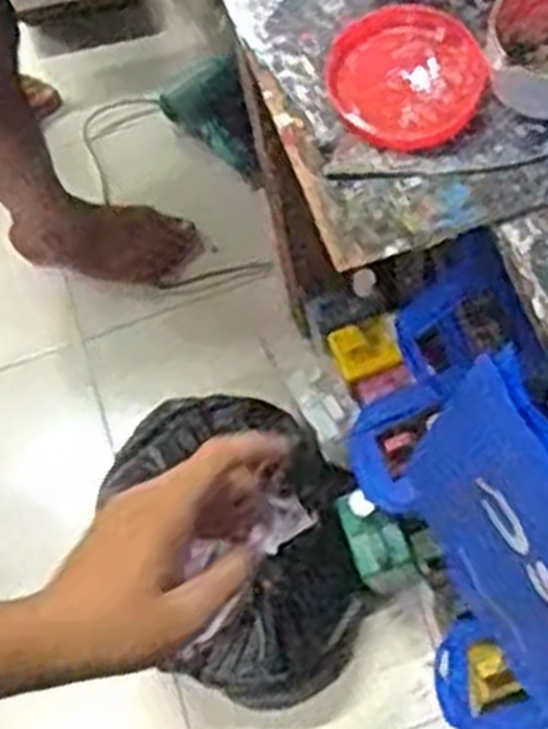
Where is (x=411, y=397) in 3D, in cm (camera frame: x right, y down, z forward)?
(15.0, 3.5, 120.5)

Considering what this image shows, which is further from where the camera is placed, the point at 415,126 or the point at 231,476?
the point at 415,126

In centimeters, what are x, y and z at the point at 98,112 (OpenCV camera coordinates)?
(-26.8, -38.5, 167.6)

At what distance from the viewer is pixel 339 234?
0.68 metres

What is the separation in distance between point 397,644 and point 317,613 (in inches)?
4.47

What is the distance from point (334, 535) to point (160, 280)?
494mm

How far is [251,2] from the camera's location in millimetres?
752

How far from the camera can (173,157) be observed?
5.487 ft

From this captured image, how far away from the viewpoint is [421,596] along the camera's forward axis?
1370 millimetres

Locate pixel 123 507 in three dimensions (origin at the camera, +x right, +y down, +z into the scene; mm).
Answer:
(-72, 68, 554)

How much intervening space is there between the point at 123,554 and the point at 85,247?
3.559 feet

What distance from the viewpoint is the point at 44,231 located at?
1558 millimetres

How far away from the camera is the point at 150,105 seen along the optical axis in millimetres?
1668

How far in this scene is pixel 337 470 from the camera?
127.3 cm

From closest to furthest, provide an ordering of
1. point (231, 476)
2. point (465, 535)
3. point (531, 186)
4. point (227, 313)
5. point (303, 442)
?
point (231, 476) → point (531, 186) → point (465, 535) → point (303, 442) → point (227, 313)

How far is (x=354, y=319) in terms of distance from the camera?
1.34 m

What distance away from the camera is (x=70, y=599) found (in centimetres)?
53.0

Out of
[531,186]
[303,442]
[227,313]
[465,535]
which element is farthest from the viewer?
[227,313]

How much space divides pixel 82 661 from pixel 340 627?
0.86 metres

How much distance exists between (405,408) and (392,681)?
1.195 feet

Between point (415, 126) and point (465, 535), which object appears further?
point (465, 535)

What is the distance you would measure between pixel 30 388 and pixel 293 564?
19.17 inches

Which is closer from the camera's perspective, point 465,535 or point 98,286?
point 465,535
